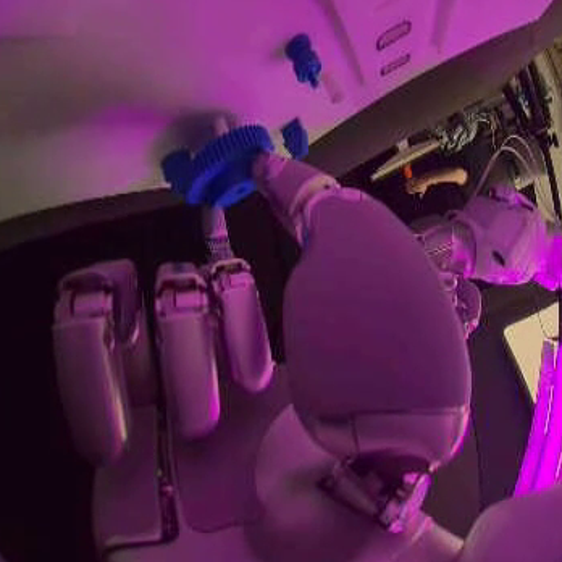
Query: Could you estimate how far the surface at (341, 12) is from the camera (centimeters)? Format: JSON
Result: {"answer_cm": 5.9}
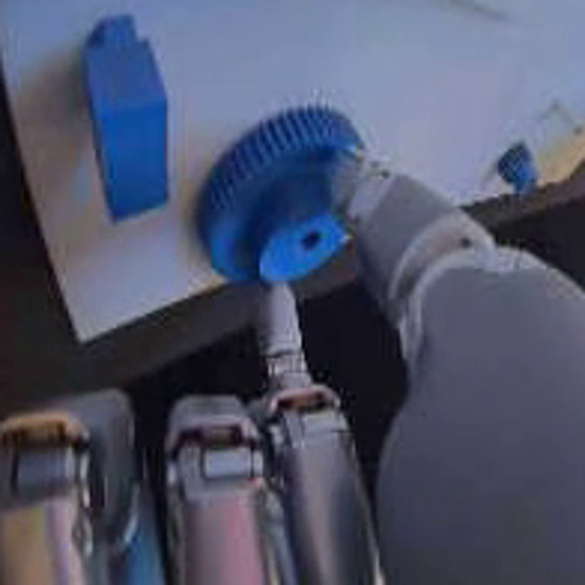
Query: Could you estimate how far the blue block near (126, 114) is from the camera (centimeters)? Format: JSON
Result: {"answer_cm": 6.0}
